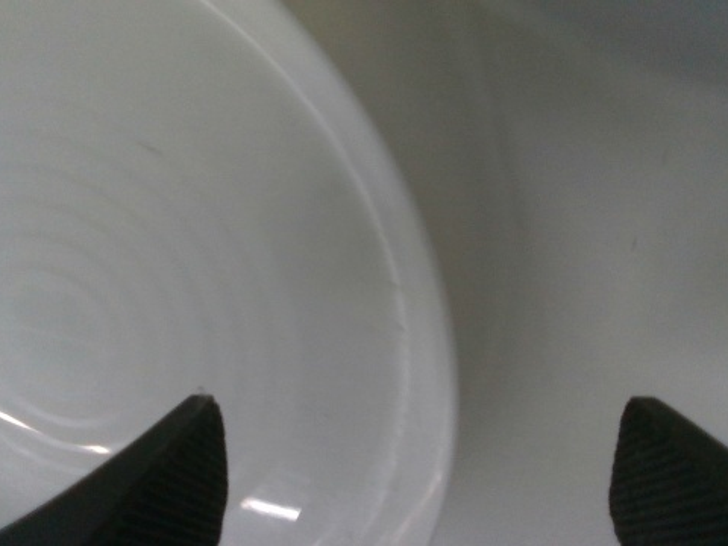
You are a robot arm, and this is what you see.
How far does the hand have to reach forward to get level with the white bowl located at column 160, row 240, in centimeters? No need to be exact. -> 4 cm.
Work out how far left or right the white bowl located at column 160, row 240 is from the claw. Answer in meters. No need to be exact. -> 0.05 m to the left.
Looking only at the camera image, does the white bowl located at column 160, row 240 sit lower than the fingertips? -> No.
